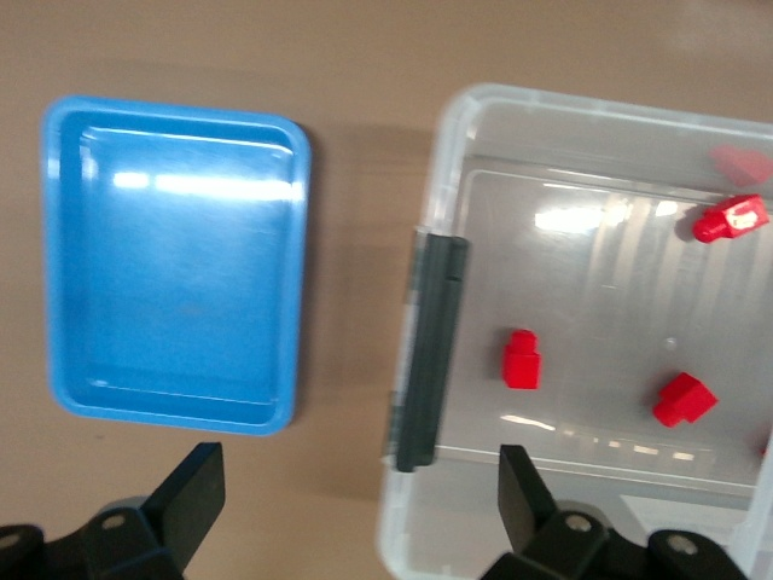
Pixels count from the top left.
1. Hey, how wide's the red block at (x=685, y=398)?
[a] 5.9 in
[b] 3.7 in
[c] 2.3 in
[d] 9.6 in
c
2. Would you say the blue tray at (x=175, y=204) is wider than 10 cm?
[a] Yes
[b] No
a
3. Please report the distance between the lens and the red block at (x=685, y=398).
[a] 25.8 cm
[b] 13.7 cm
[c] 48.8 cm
c
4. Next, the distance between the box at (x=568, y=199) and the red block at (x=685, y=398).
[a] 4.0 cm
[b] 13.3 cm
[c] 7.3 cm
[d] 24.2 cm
d
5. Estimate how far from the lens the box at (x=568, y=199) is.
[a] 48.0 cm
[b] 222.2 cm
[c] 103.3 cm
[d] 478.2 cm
a
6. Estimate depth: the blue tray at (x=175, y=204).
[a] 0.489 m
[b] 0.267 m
a
